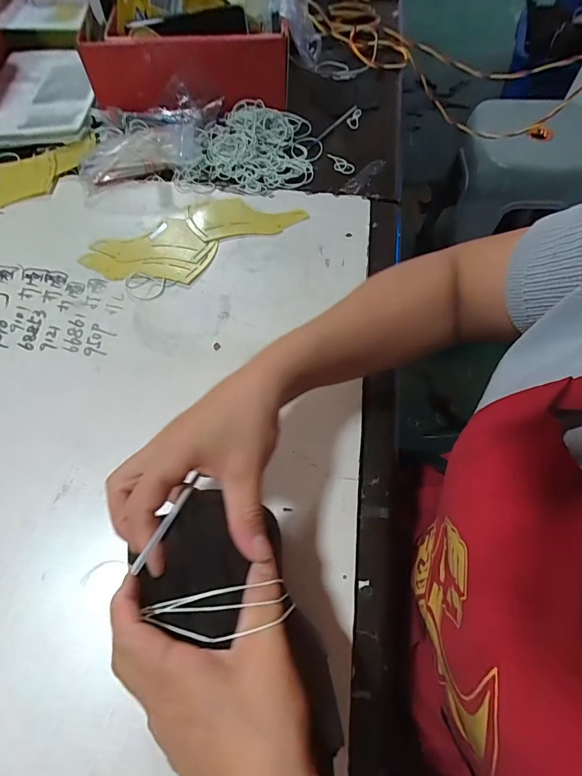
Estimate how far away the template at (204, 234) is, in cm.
48.5
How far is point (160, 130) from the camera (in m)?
0.52
